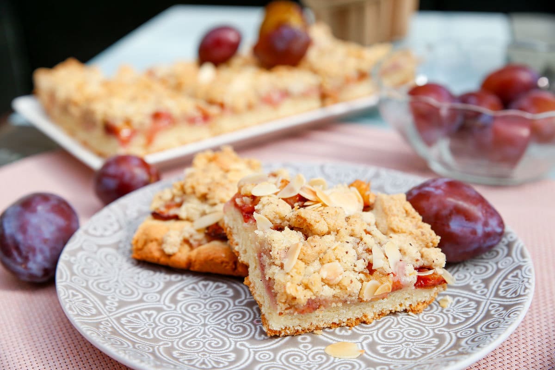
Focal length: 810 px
### With the gripper opened to 21 millimeters, will the dark red plum at (458, 217) fit between the fingers? Return a boolean.
False

### The white rectangular platter at (186, 150) vs the baked fruit piece at (332, 253), which is nearer the lens?
The baked fruit piece

### What gripper opening do I need for the baked fruit piece at (332, 253)?
Approximately 71 millimeters

### How big is the dark red plum at (458, 217) along its longest side?
Approximately 50 millimeters

### What distance separates the sliced almond at (343, 350) from the baked fruit piece at (332, 253)?
Approximately 46 millimeters

### Roughly how long would you say the sliced almond at (343, 350) is?
Approximately 18 millimeters

